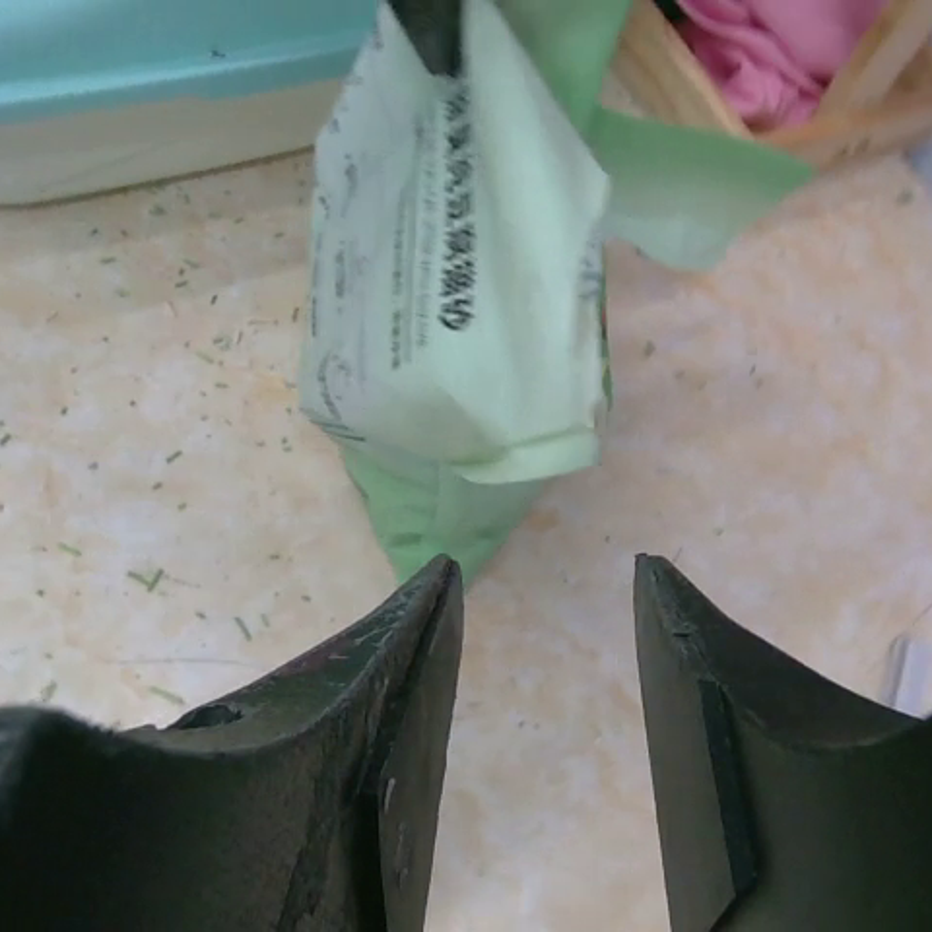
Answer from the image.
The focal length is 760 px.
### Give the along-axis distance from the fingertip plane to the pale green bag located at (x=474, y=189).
approximately 131 millimeters

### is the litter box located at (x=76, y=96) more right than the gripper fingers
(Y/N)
N

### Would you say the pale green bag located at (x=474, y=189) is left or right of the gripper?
left

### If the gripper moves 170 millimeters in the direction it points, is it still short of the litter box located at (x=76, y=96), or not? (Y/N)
Y

